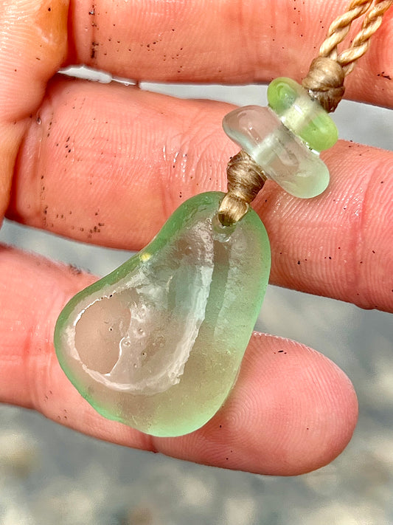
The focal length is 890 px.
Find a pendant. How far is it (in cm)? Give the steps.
Location: (193, 285)
Opposite edges: (108, 418), (311, 99)
Apparent size = √((311 − 108)² + (418 − 99)²) = 378 px
True size ≈ 4.6 cm
Depth = focal length × true size / apparent size = 890 × 4.6 / 378 = 10.8 cm
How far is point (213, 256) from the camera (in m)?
0.11
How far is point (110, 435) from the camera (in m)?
0.12
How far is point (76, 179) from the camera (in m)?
0.12
